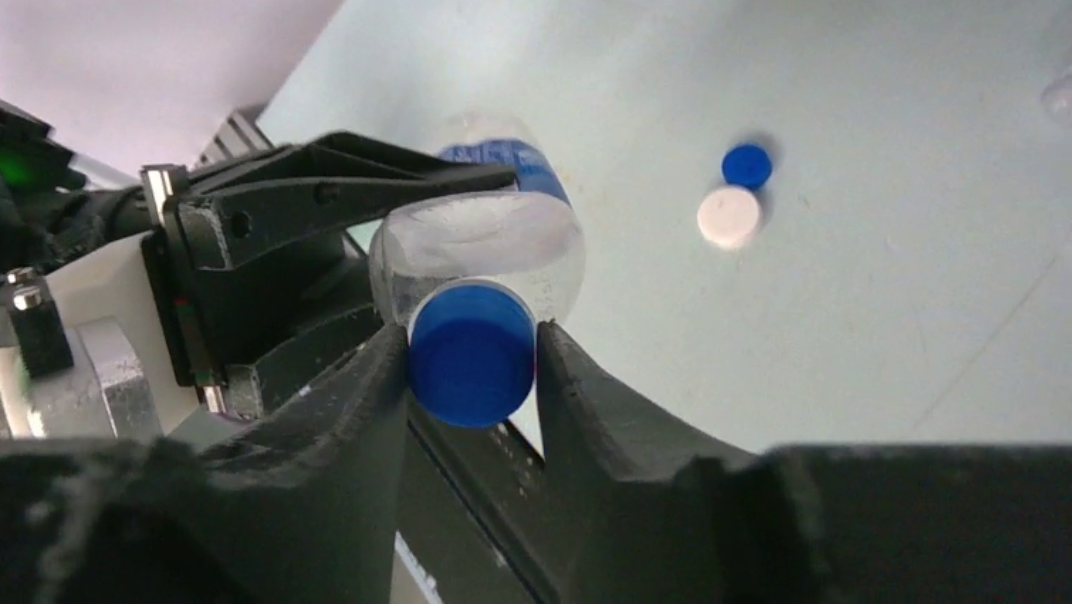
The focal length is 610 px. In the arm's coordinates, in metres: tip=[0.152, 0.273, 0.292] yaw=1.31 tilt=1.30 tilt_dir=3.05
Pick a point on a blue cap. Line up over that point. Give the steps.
Blue cap: at (472, 353)
Spot straight below the gripper: (472, 337)
Error right in the picture ~ 0.007 m
Error up in the picture ~ -0.007 m
Picture right, in the arm's axes = (cos(yaw), sin(yaw)) = (cos(1.31), sin(1.31)) = (0.258, 0.966)
Picture up, in the arm's axes = (-sin(yaw), cos(yaw)) = (-0.966, 0.258)
Move = error right * picture right + error up * picture up = 0.007 * (0.258, 0.966) + (-0.007) * (-0.966, 0.258) = (0.009, 0.005) m
Target = tip + move = (0.152, 0.273) + (0.009, 0.005) = (0.161, 0.278) m
Distance to move = sqrt(0.009**2 + 0.005**2) = 0.010 m
Already lined up (within 0.02 m)? 0.010 < 0.02, so yes
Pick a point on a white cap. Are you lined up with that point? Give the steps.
White cap: at (729, 218)
Spot straight below the gripper: (472, 337)
Error right in the picture ~ 0.027 m
Error up in the picture ~ 0.135 m
Picture right, in the arm's axes = (cos(yaw), sin(yaw)) = (cos(1.31), sin(1.31)) = (0.258, 0.966)
Picture up, in the arm's axes = (-sin(yaw), cos(yaw)) = (-0.966, 0.258)
Move = error right * picture right + error up * picture up = 0.027 * (0.258, 0.966) + 0.135 * (-0.966, 0.258) = (-0.123, 0.061) m
Target = tip + move = (0.152, 0.273) + (-0.123, 0.061) = (0.029, 0.334) m
Distance to move = sqrt((-0.123)**2 + 0.061**2) = 0.137 m
Lined up (within 0.02 m)? 0.137 >= 0.02, so no
